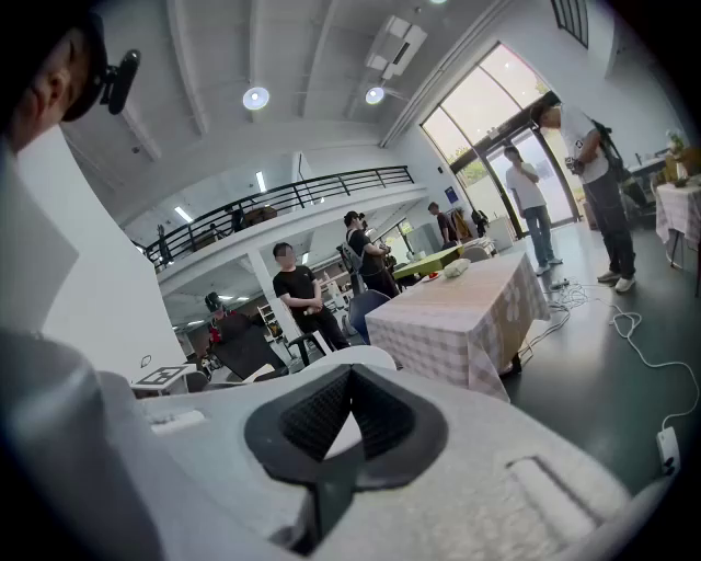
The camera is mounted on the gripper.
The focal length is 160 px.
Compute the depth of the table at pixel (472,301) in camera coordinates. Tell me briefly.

Along the camera's viewing axis, the table at pixel (472,301) is 0.49 m out.

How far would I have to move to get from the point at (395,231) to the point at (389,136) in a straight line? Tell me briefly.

The point at (389,136) lies at a distance from the point at (395,231) of about 3.26 m.

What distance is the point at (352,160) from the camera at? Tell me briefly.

The point at (352,160) has a depth from the camera of 4.28 m.

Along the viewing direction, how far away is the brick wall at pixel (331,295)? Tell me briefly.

I can't answer that: there isn't a brick wall in the photo.

